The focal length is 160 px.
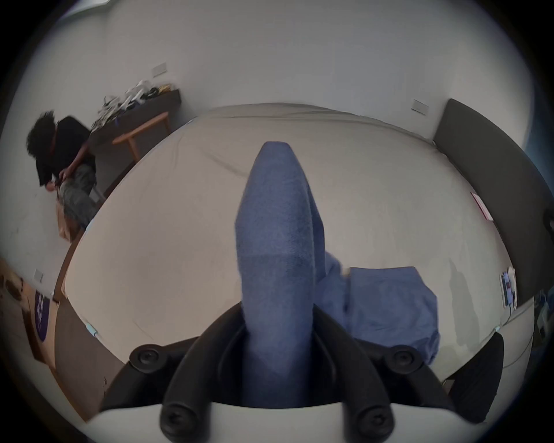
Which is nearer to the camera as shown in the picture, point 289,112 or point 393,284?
point 393,284

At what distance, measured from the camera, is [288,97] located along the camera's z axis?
98.6 centimetres

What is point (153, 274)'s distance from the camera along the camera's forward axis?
0.277 meters

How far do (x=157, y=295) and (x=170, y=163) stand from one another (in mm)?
512

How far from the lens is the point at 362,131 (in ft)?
2.484

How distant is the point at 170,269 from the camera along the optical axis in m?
0.289

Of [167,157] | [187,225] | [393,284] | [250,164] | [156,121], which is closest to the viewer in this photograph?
[393,284]

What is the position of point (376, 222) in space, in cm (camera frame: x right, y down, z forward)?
(25.0, 0.1, 36.6)

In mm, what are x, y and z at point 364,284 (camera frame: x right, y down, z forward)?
(151, 107, 243)

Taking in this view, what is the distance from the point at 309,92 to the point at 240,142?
31.41 inches

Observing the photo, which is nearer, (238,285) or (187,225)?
(238,285)

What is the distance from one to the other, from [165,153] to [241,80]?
833 millimetres

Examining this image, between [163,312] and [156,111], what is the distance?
1.309 m

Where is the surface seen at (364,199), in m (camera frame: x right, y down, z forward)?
(0.245, -0.064, 0.416)

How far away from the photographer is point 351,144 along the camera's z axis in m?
0.629

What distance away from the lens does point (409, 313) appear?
0.683ft

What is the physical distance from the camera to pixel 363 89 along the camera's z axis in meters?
0.824

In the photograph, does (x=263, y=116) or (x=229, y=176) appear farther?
(x=263, y=116)

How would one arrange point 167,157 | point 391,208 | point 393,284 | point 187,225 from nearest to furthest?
1. point 393,284
2. point 187,225
3. point 391,208
4. point 167,157

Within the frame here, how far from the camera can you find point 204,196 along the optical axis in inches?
16.43

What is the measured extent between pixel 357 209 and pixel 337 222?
0.078 metres

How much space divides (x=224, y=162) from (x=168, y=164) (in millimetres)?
252

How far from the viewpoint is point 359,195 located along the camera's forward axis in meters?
0.423
